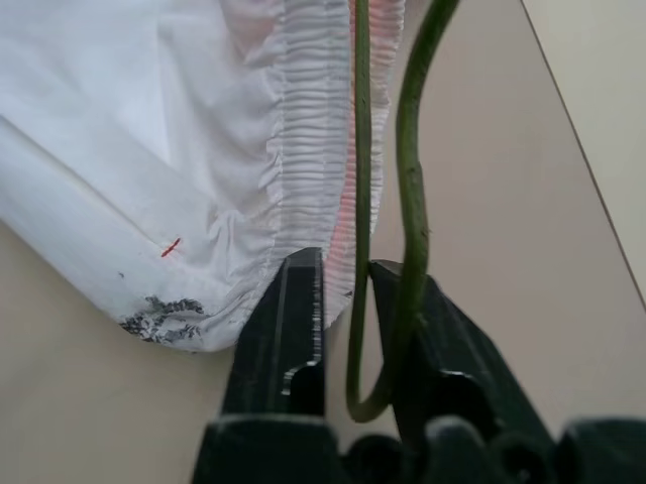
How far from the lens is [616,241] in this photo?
24.7cm

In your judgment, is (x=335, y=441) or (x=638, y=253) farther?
(x=638, y=253)

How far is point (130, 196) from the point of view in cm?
14.5

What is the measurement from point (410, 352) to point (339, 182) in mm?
56

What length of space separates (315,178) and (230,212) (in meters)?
0.04

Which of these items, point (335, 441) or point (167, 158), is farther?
point (167, 158)

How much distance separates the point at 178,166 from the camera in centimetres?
14.0

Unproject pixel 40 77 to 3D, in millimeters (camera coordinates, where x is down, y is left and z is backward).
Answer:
(-65, 110, -158)

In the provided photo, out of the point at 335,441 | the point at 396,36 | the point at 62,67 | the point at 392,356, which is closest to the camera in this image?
the point at 335,441

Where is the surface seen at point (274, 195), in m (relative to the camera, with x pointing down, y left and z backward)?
(-0.014, 0.013, -0.121)

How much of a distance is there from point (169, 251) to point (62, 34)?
0.368 ft

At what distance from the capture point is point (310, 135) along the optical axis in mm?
110

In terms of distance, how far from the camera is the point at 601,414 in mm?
205

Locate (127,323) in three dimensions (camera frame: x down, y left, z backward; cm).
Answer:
(2.8, 6.2, -13.1)

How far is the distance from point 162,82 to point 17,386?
12.8 cm

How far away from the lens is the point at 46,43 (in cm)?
16.5

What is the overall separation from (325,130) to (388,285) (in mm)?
50

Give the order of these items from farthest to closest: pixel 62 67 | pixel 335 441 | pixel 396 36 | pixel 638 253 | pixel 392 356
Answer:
pixel 638 253, pixel 62 67, pixel 396 36, pixel 392 356, pixel 335 441

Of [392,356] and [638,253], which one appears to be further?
[638,253]

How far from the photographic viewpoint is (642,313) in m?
0.23

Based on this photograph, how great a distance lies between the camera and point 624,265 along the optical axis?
24.2 cm

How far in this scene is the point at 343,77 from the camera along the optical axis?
0.10m

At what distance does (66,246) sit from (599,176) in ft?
0.99
